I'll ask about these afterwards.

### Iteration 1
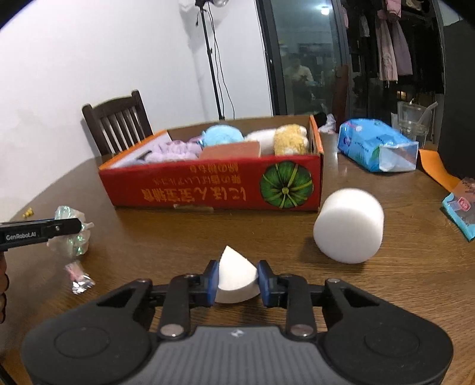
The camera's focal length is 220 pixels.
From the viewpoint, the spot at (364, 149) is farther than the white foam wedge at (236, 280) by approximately 17 centimeters.

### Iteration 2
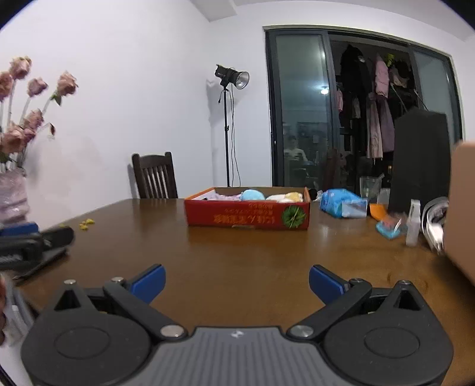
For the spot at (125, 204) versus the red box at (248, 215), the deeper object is the spot at (125, 204).
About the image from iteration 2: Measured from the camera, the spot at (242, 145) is 206 centimeters away.
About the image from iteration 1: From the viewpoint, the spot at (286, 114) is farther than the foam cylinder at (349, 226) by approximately 155 centimeters.
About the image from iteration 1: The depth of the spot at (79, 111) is 68 centimeters.
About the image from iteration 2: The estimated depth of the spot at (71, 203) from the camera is 73 centimeters.
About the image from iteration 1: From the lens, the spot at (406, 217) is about 21 centimeters away.
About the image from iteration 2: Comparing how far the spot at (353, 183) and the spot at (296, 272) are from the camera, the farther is the spot at (353, 183).
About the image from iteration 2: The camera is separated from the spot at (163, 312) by 25 centimeters.
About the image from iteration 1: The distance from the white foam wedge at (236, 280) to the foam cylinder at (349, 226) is 9 centimeters.
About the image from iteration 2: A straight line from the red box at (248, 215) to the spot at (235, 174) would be 166 centimeters long.
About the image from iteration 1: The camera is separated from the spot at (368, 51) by 190 centimeters.
